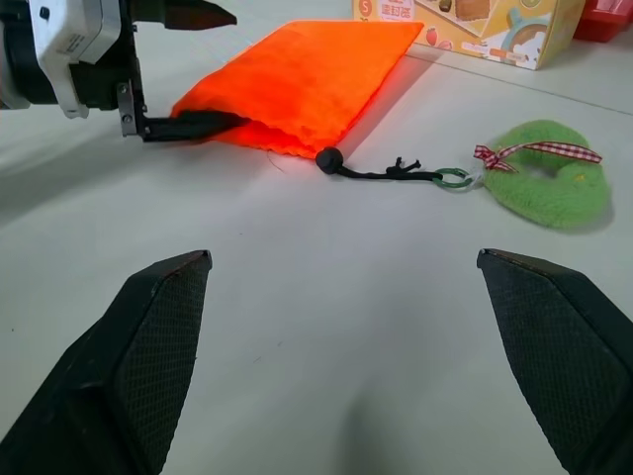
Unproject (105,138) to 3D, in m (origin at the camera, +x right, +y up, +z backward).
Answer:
(-0.169, 0.081, -0.316)

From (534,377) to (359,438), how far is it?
79 mm

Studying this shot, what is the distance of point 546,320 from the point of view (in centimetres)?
7.4

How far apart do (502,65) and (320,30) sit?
0.551 feet

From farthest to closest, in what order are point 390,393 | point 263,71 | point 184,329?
point 263,71
point 390,393
point 184,329

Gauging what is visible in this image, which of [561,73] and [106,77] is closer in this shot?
[106,77]

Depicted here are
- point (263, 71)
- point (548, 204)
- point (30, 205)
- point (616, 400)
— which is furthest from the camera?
point (263, 71)

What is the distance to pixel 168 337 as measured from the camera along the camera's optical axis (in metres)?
0.073

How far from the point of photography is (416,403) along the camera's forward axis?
0.143 metres

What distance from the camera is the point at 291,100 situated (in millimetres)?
292

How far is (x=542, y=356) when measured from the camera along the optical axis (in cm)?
7.5

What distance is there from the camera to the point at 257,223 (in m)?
0.226

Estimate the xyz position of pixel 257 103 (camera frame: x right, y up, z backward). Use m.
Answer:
(-0.040, 0.100, -0.289)

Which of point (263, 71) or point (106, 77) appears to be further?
point (263, 71)

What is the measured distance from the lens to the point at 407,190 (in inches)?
9.17

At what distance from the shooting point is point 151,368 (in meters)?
0.066

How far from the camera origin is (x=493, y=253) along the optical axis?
0.095 metres

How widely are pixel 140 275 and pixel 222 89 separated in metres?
0.259

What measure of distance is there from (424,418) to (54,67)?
24.8 centimetres

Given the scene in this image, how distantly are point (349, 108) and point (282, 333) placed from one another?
0.182 metres

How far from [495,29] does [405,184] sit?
203 millimetres

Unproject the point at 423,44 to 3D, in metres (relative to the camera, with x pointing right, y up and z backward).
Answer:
(0.113, 0.195, -0.390)

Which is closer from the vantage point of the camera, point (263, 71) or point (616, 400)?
point (616, 400)
